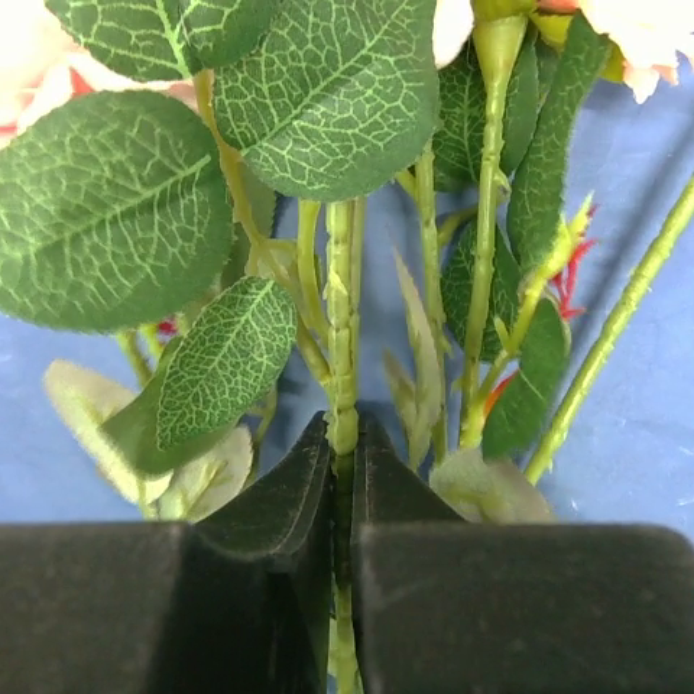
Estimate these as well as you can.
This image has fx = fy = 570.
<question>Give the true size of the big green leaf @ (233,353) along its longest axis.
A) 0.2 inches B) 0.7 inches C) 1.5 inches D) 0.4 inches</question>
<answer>C</answer>
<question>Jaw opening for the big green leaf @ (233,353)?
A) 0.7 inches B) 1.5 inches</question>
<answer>A</answer>
